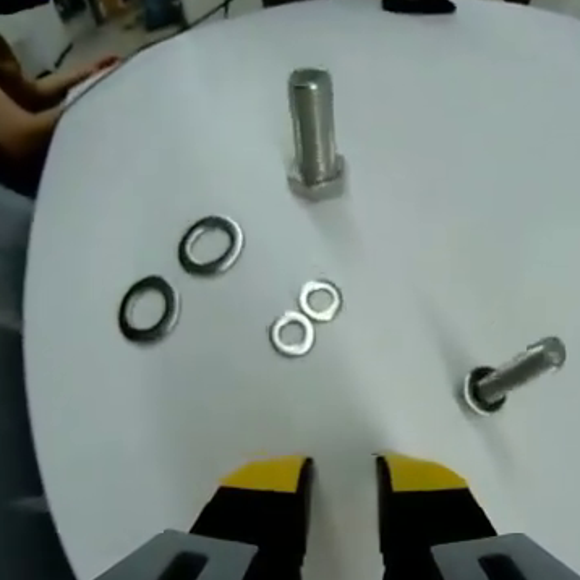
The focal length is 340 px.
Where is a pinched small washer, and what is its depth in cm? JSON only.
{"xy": [316, 287], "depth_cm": 15.6}
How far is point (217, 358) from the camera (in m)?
0.143
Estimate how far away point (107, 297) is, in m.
0.158
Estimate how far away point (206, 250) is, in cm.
16.6
